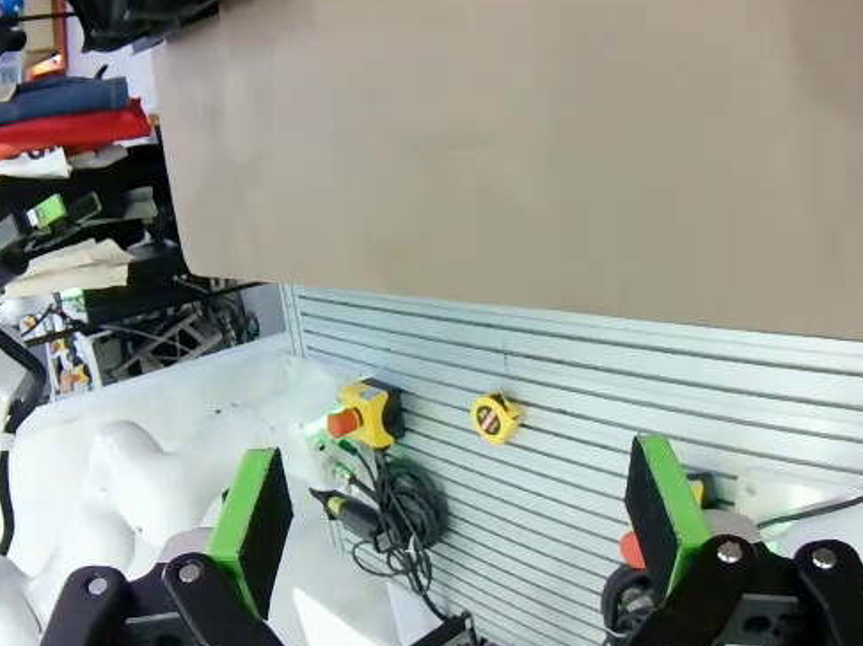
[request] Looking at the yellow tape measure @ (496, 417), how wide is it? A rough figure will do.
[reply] Around 60 mm.
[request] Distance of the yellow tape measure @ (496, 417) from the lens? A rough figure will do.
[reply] Around 758 mm.
